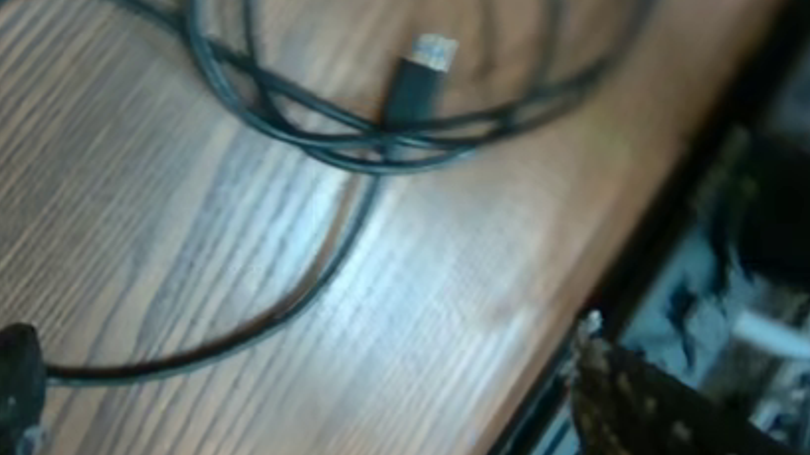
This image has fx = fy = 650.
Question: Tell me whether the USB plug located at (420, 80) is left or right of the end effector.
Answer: From the hand's current position, the USB plug located at (420, 80) is to the right.

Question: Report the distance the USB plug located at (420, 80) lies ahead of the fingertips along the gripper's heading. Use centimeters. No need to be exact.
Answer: For the fingertips to be even with the USB plug located at (420, 80), the arm must advance 15 cm.

